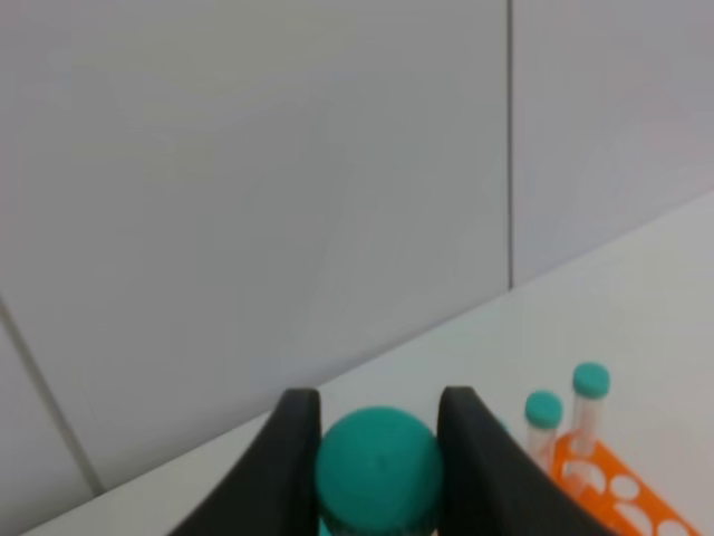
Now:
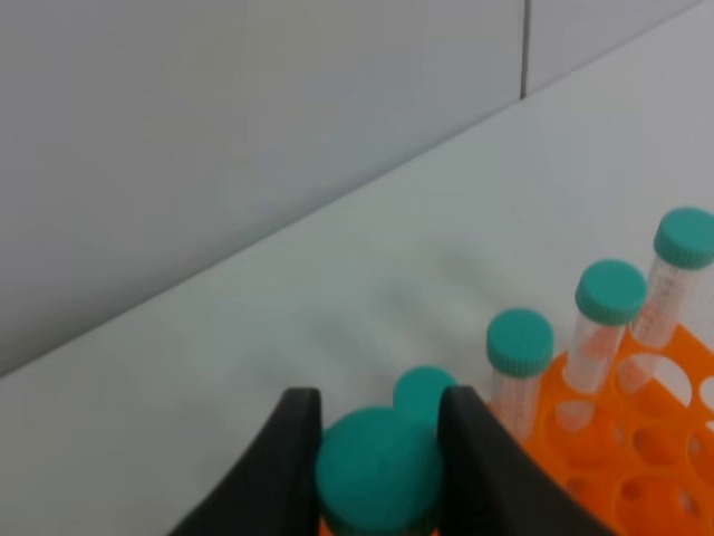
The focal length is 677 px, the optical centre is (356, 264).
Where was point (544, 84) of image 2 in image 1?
[527, 280]
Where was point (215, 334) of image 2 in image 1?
hidden
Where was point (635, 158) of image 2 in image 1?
[588, 335]
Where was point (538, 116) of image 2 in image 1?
[521, 303]
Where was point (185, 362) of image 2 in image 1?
hidden
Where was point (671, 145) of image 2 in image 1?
[614, 328]
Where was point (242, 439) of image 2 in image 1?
hidden
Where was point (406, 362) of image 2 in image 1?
hidden
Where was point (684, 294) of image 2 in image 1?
[594, 417]
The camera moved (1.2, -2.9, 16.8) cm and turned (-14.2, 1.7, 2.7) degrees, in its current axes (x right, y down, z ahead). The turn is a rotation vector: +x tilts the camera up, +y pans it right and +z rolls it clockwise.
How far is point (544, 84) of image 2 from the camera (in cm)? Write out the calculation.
In image 1: (527, 280)
Lens distortion: small
With the camera's turn undone = (527, 280) rotated by (14.2, -1.7, -2.7) degrees = (507, 102)
Shift in x = 507 - 544 = -37 px
Pixels from centre = 507 - 356 = 151 px
Depth = (focal length * move right - pixels from centre * move ahead) / shift = (677 * 1.2 - 151 * 16.8) / (-37) = (812.4 - 2536.8) / (-37) = -1724.4 / (-37) = 46.6 cm
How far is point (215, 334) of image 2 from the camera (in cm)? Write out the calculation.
In image 1: hidden, so can't triangulate
Depth by eye: about 36.3 cm
